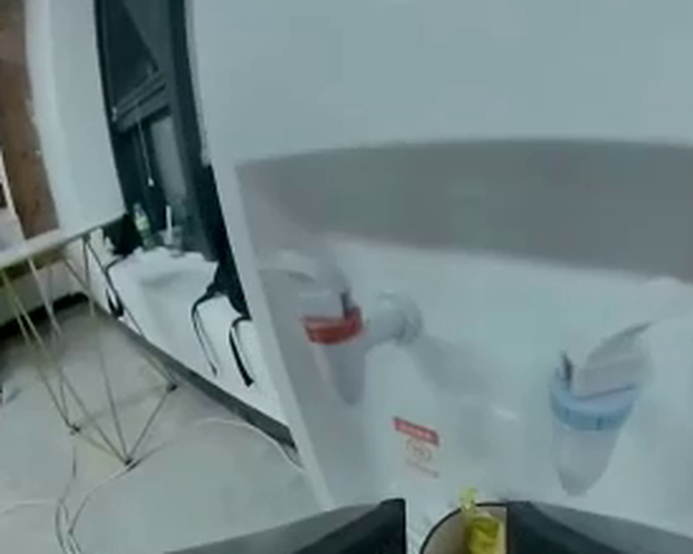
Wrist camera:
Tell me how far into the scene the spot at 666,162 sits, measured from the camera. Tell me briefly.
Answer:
Its depth is about 7.4 cm.
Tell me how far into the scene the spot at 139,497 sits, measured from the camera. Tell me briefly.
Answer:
Its depth is about 95.3 cm.
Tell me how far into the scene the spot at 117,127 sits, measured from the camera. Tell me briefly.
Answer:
Its depth is about 203.5 cm.
